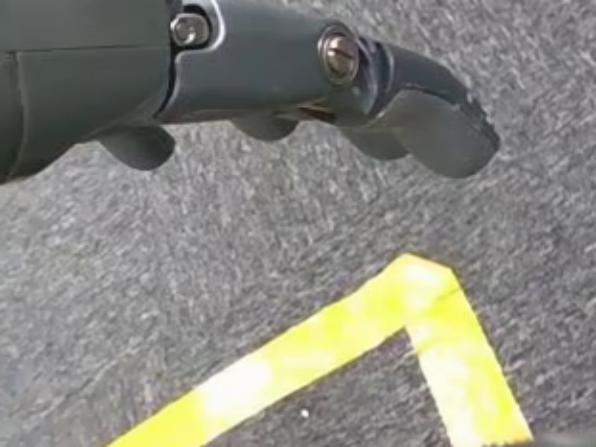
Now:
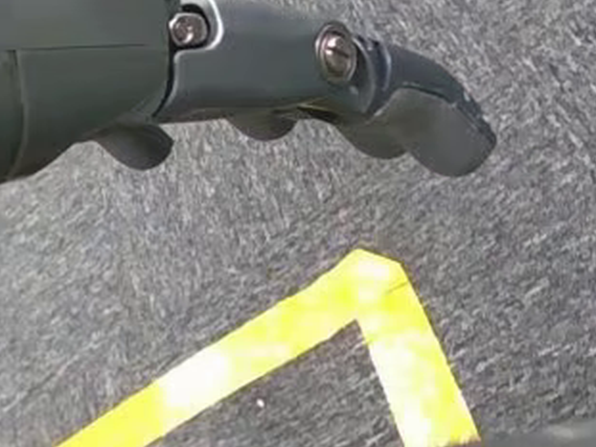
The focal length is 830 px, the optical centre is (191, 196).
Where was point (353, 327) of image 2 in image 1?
[401, 335]
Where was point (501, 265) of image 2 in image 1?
[560, 272]
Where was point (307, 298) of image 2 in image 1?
[353, 304]
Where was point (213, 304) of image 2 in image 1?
[255, 309]
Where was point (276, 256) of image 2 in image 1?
[320, 260]
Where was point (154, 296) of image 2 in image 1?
[193, 300]
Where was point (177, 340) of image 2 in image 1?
[217, 346]
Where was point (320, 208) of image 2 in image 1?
[366, 210]
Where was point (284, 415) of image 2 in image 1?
[330, 426]
